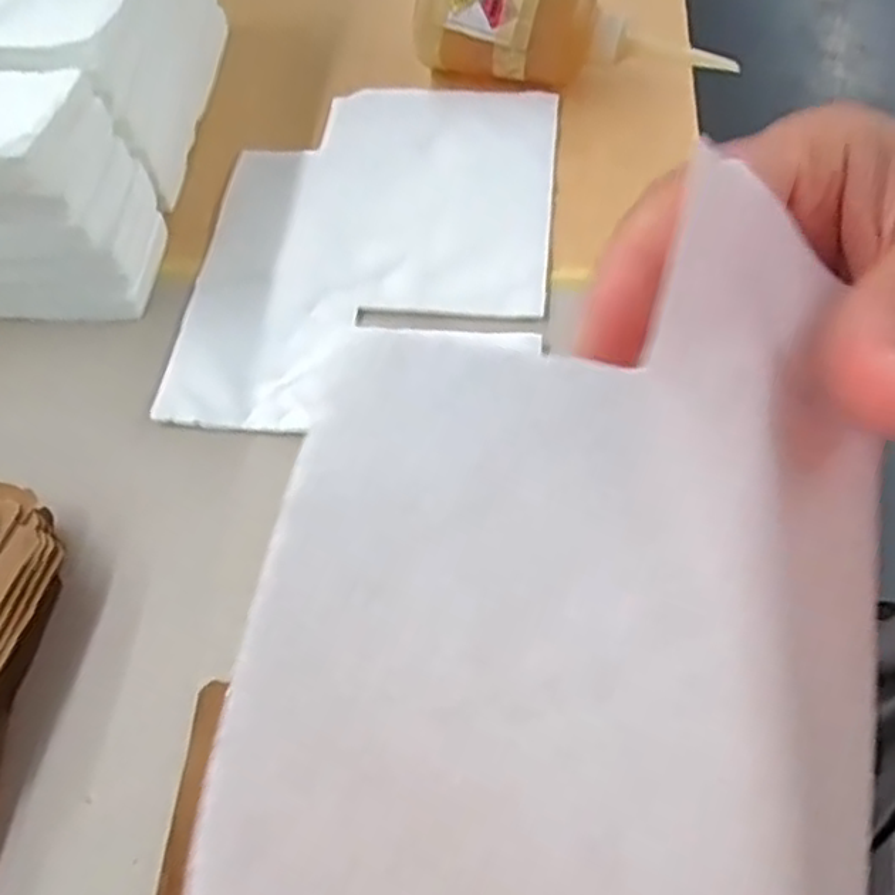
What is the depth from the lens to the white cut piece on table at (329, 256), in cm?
43.4
